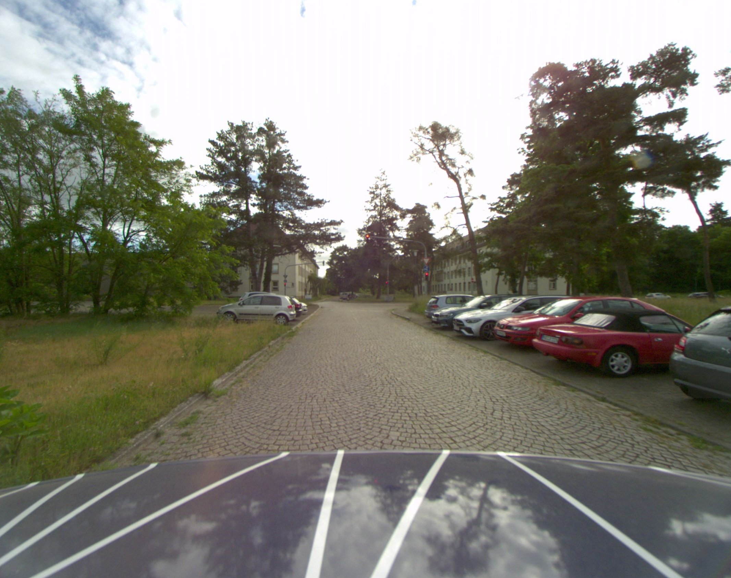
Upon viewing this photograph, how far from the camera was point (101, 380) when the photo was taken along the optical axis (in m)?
5.51

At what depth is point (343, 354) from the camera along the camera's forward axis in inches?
326

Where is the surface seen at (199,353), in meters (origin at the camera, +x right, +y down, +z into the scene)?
(-3.88, 1.51, 6.98)

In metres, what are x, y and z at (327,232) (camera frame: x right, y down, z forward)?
(-4.47, -6.34, 35.32)

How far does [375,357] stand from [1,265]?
1391cm

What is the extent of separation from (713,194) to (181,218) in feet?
70.7

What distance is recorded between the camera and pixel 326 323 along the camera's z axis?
16.7m

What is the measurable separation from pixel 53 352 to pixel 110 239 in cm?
422

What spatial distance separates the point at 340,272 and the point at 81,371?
216 ft

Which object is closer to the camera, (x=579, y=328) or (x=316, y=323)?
(x=579, y=328)

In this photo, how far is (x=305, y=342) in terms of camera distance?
10.6 meters

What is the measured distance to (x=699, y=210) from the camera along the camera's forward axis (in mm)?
34621

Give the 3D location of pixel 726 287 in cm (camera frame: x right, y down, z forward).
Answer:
(8423, -35, 8003)

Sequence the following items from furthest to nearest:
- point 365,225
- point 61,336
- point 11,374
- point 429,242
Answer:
point 365,225
point 429,242
point 61,336
point 11,374

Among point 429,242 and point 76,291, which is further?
point 429,242

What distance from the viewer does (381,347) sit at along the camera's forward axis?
953 centimetres

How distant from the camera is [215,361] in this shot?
6690 mm

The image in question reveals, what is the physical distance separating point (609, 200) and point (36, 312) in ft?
83.9

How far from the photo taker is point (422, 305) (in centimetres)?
2309

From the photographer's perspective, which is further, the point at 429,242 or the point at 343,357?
the point at 429,242

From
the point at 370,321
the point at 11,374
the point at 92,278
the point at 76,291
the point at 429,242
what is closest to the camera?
the point at 11,374

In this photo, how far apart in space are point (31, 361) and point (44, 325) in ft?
17.6

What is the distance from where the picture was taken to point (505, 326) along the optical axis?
9275 millimetres
